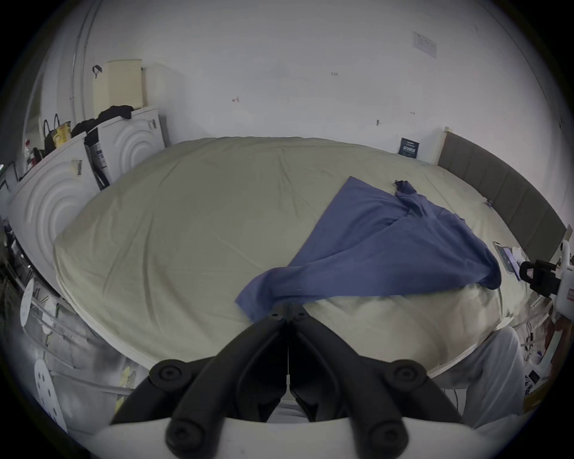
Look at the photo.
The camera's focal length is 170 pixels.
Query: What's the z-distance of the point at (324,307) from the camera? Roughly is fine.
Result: 21 cm
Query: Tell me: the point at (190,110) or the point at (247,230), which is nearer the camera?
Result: The point at (247,230)
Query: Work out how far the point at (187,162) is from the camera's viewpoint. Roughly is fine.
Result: 62 cm
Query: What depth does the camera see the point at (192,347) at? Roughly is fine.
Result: 16 cm
